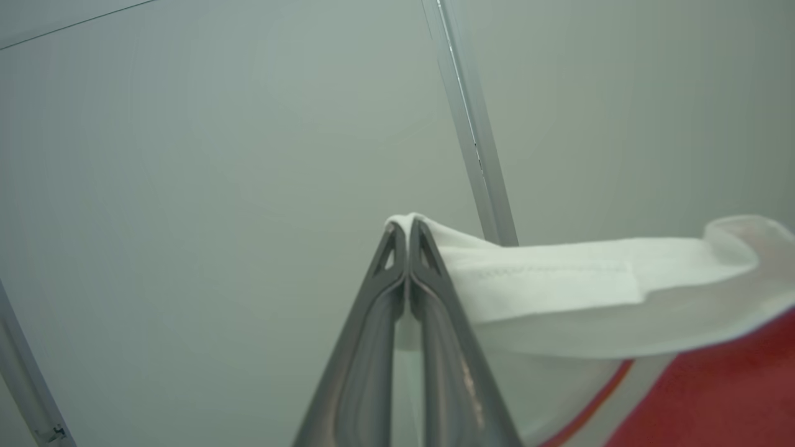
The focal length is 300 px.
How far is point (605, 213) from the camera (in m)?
0.636
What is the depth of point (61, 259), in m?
0.515
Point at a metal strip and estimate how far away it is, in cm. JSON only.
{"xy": [445, 23], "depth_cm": 54.1}
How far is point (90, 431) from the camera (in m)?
0.573
